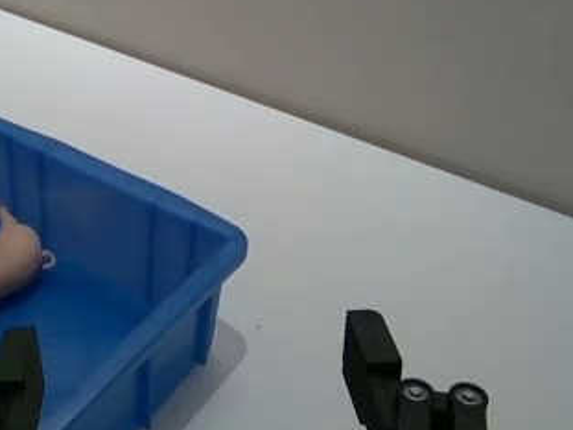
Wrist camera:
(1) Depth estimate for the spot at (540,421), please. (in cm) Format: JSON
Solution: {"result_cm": 37.9}
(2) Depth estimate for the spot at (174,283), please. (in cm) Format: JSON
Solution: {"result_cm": 36.9}
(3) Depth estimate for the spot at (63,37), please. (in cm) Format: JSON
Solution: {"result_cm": 63.0}
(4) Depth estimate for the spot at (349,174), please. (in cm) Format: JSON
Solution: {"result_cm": 52.4}
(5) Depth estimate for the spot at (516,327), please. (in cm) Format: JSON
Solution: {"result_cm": 42.9}
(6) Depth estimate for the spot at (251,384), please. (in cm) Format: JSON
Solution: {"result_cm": 36.4}
